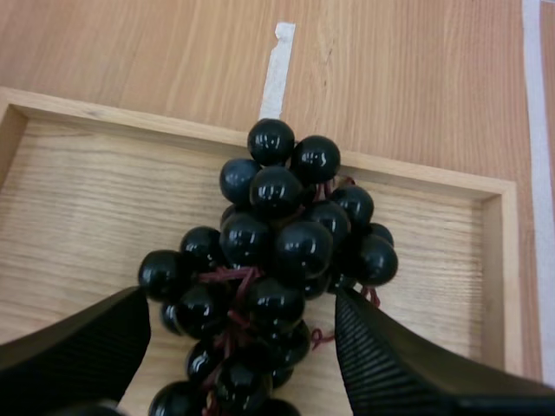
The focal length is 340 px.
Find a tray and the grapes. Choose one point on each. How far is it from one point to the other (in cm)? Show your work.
Tray: at (87, 191), depth ~ 16.6 cm
Grapes: at (278, 242), depth ~ 11.5 cm
Offset in the image plane ~ 9.7 cm
Depth offset = 16.6 - 11.5 = 5.1 cm
Distance = sqrt(offset in the image plane**2 + depth offset**2) = sqrt(9.7**2 + 5.1**2) = 11.0 cm
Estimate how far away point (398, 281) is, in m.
0.17
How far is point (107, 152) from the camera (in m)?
0.17
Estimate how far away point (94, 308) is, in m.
0.09
